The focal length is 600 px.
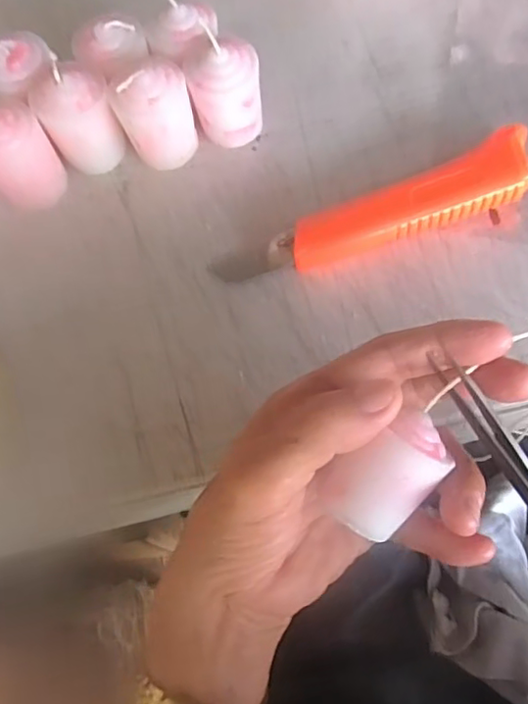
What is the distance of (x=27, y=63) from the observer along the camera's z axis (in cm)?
32.0

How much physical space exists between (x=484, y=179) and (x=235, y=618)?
234mm

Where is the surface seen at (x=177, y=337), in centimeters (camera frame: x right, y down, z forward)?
(-4.3, -0.6, 30.4)

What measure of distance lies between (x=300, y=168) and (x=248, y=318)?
0.306 ft

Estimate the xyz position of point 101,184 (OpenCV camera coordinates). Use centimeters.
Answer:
(-8.8, -8.9, 34.1)

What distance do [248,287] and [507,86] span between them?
7.62 inches

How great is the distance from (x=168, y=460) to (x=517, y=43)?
1.025 ft

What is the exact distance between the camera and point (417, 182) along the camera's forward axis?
0.30 m

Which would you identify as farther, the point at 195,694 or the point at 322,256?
the point at 322,256

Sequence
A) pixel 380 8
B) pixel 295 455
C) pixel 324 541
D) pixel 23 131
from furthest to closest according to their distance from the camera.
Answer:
pixel 380 8 → pixel 23 131 → pixel 324 541 → pixel 295 455

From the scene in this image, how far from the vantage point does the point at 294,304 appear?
1.002ft

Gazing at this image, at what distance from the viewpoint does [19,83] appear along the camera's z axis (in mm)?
318

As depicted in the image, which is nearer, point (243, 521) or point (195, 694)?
point (243, 521)

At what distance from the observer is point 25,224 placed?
33.5 cm

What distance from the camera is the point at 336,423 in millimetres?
189

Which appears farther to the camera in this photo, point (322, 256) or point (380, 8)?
point (380, 8)

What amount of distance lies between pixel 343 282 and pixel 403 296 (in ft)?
0.10

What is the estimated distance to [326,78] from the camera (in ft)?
1.18

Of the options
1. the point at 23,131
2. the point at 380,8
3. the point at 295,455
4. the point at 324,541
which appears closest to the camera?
the point at 295,455

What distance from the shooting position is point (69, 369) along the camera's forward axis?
11.96 inches

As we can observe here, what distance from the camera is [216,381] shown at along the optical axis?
11.57 inches

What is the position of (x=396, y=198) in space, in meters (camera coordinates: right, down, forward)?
(0.066, -0.075, 0.302)

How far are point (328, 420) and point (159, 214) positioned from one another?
0.615 ft
